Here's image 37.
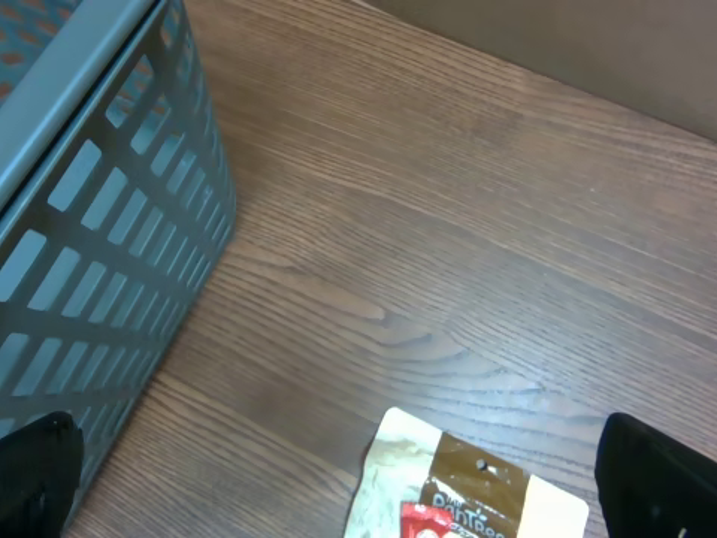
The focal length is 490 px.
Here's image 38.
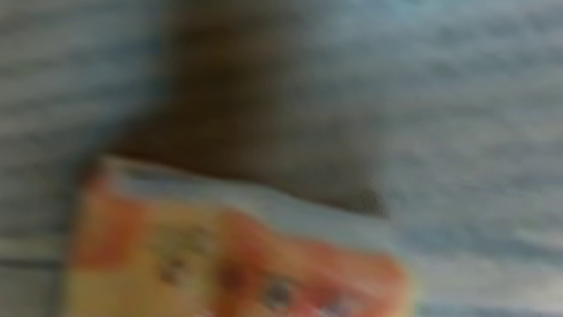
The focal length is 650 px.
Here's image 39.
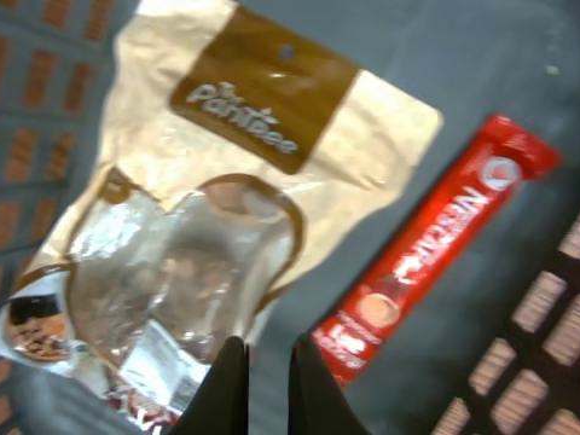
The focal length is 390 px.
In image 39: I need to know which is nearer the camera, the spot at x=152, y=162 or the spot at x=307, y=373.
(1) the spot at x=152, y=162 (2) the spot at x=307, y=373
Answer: 2
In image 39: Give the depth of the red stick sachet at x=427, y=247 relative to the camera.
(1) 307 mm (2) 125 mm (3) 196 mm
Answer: 3
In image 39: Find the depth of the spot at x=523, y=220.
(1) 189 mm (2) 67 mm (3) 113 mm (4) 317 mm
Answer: 1
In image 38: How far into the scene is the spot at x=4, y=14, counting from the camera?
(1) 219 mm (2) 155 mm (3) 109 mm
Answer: 3
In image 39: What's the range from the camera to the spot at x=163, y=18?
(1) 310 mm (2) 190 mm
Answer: 2
